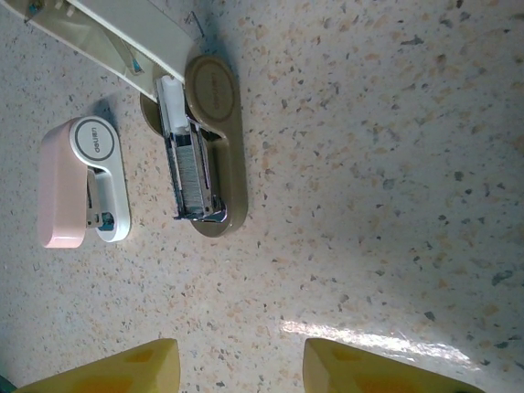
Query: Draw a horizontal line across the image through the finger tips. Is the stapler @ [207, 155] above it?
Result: yes
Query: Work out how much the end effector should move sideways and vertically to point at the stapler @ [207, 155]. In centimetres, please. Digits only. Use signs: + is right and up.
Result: (-1.2, 3.7)
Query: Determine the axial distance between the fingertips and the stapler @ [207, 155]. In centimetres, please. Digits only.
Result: 5.8
